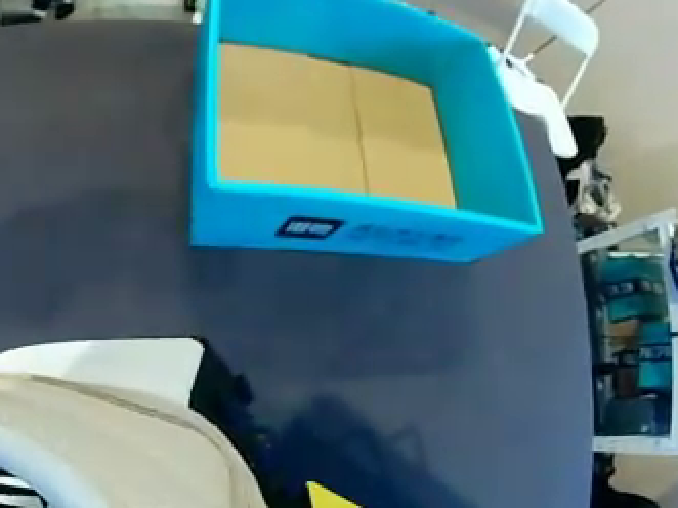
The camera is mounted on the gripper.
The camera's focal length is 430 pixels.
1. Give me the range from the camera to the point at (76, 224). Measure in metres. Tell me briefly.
The point at (76, 224) lies at roughly 0.385 m from the camera.
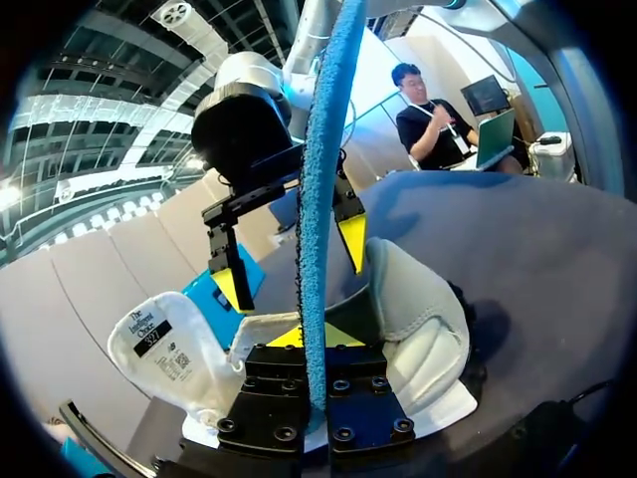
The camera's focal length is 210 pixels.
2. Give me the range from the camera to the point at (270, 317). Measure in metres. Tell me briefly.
The point at (270, 317) lies at roughly 0.133 m from the camera.
